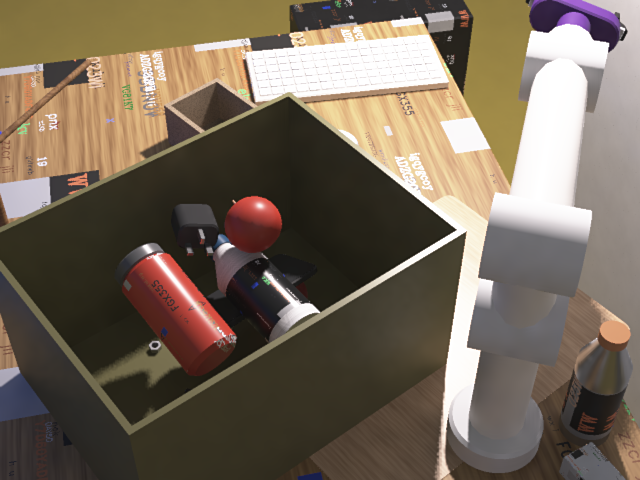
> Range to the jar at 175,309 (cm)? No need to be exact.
Looks like 105 centimeters.
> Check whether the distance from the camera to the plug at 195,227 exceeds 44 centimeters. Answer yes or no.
Yes
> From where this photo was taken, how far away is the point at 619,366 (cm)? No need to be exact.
Looks like 103 centimeters.
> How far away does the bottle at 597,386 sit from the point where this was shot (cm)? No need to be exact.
104 centimeters from the camera.
